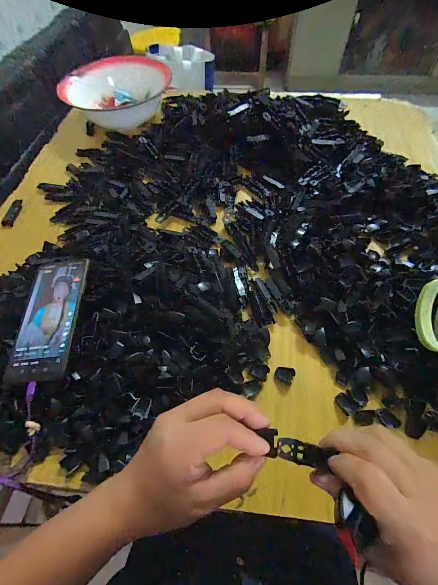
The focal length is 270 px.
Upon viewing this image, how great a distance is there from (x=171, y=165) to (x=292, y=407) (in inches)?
18.73

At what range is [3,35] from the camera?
1.032 meters

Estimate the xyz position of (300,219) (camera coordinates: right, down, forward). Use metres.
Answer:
(0.134, -0.118, 0.447)

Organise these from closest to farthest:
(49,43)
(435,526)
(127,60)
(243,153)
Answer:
(435,526)
(243,153)
(127,60)
(49,43)

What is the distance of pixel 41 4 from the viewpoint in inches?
46.44

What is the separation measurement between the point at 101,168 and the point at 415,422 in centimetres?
65.3

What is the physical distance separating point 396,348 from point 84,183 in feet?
1.942

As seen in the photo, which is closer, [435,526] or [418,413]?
[435,526]

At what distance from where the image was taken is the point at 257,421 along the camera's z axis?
20.3cm

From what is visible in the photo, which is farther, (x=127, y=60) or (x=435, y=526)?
(x=127, y=60)

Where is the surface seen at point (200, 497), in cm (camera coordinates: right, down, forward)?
(-1.2, 13.5, 18.0)

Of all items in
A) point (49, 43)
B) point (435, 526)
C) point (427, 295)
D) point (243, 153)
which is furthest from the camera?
point (49, 43)

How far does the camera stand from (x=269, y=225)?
1.476 feet

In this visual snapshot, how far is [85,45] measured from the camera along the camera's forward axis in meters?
1.384

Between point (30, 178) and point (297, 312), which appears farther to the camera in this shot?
point (30, 178)

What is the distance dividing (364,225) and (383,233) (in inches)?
1.22

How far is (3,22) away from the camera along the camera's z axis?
40.47 inches

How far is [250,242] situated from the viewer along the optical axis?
43.6cm

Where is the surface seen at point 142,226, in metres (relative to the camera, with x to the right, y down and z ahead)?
(-0.128, -0.110, 0.459)

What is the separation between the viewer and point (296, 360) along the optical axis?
0.348 m

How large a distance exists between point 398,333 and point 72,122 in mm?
795

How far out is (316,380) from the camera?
33.5cm

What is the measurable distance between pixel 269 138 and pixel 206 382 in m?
0.464
